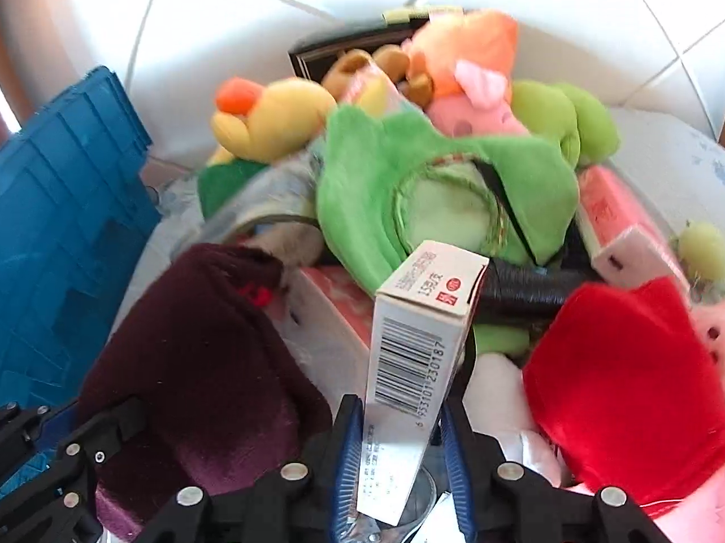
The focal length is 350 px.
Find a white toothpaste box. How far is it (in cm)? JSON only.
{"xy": [425, 303], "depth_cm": 8.2}
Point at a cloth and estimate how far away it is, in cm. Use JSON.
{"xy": [218, 423], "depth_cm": 13.5}
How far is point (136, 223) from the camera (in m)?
0.407
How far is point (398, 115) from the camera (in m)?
0.238
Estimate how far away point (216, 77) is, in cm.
44.8
